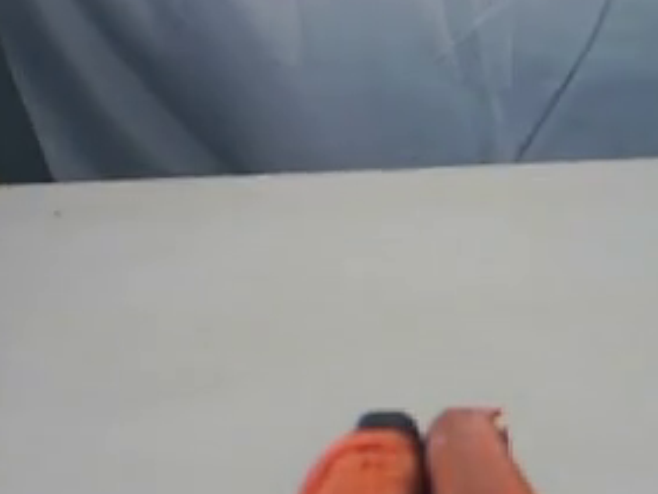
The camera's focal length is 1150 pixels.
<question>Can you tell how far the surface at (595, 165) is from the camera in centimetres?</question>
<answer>71.4 centimetres</answer>
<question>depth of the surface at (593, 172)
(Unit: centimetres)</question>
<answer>70.4 centimetres</answer>
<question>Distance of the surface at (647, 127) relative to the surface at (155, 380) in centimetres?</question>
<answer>47.0 centimetres</answer>
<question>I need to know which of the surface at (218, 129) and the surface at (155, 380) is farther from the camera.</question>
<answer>the surface at (218, 129)</answer>
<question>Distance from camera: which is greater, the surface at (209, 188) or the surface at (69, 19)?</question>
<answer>the surface at (69, 19)</answer>
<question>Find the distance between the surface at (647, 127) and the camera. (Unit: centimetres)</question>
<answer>85.1 centimetres</answer>
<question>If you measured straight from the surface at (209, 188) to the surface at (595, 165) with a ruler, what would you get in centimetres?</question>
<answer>24.2 centimetres</answer>
